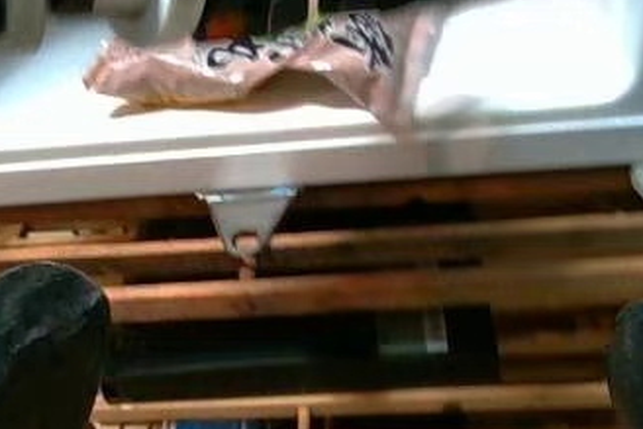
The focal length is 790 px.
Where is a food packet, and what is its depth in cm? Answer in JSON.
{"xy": [373, 55], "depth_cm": 34.8}
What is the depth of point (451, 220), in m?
0.387
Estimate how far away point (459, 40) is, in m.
0.390
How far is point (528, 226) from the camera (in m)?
0.349
